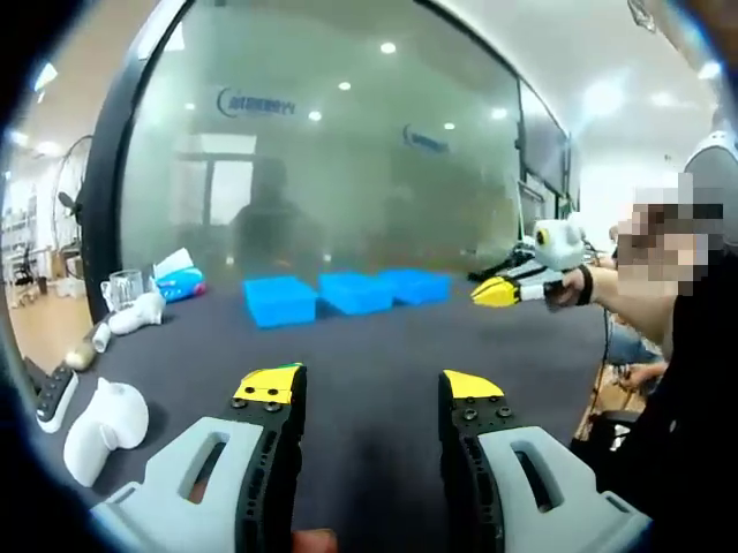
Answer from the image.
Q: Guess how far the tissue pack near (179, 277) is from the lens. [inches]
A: 17.2 inches
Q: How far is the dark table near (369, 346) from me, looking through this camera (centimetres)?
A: 40.1 centimetres
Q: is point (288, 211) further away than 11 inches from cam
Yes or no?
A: yes
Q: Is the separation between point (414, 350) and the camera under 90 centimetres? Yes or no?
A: yes
